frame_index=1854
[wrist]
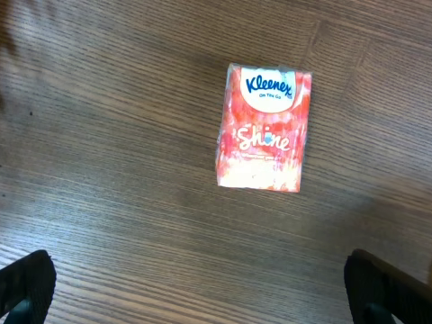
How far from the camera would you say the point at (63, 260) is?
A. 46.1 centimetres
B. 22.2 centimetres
B.

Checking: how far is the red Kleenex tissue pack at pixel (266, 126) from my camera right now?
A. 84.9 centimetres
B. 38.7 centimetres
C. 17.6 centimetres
C.

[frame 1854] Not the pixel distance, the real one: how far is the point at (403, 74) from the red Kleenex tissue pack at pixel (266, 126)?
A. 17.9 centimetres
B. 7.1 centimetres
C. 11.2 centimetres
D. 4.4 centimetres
C.

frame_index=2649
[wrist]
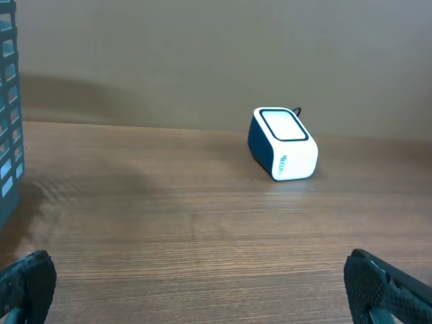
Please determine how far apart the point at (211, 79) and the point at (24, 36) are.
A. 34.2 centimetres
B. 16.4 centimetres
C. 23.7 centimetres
A.

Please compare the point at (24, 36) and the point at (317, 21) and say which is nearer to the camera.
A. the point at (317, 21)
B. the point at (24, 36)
B.

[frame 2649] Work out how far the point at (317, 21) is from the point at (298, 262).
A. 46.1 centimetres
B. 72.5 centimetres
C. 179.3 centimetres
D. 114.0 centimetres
A.

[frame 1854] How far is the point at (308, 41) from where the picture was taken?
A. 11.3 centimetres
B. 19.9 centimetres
B.

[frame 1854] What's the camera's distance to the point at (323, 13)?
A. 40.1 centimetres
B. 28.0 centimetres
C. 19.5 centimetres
C.

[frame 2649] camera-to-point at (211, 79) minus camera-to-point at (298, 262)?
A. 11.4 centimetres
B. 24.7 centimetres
B.

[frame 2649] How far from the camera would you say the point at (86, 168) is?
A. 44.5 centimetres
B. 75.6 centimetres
A.

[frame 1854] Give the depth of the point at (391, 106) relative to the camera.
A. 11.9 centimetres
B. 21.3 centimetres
B.

